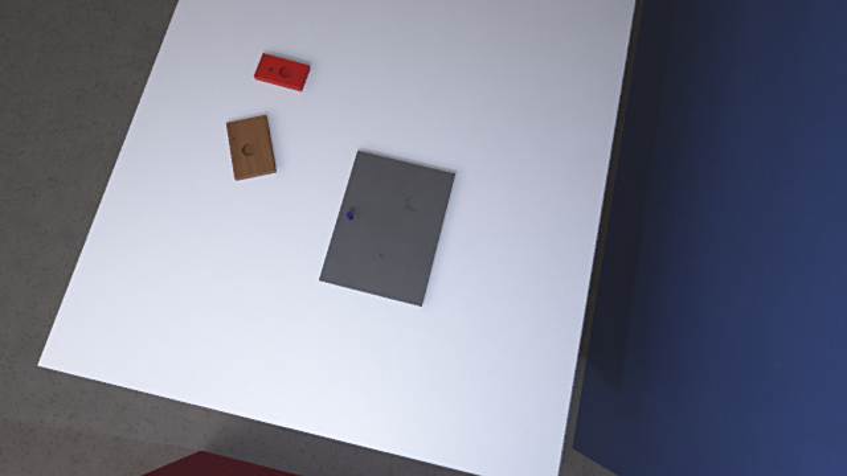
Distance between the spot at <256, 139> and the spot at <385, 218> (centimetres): 21.7 cm
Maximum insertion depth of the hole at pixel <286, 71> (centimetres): 0.6 cm
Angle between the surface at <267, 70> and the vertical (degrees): 90°
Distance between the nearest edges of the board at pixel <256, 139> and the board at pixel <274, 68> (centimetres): 5.2 cm
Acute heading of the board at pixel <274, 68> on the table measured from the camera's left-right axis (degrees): 16°
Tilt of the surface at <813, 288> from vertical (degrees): 0°
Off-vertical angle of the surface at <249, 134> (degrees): 90°
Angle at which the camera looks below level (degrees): 77°
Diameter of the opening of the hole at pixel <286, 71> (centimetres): 2.0 cm
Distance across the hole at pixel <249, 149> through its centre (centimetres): 2.0 cm
